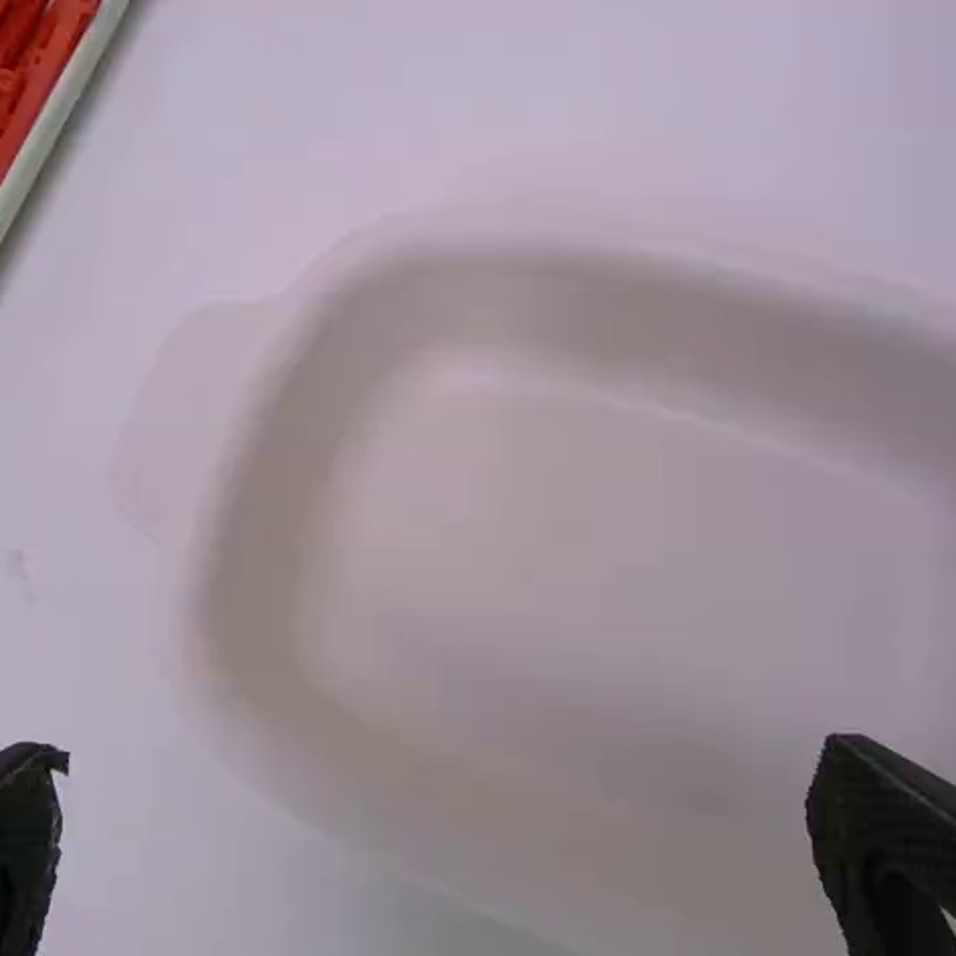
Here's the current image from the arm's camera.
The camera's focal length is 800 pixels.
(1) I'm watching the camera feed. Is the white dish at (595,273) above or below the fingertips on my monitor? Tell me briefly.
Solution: In the frame, the white dish at (595,273) is above the fingertips.
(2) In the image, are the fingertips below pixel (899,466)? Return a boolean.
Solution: True.
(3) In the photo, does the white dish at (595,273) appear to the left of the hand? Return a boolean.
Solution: False
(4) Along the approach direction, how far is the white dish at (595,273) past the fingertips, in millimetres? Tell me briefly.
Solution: 125 millimeters along the approach axis.
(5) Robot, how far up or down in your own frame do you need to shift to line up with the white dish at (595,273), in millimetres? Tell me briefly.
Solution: Should be 37 millimeters up.
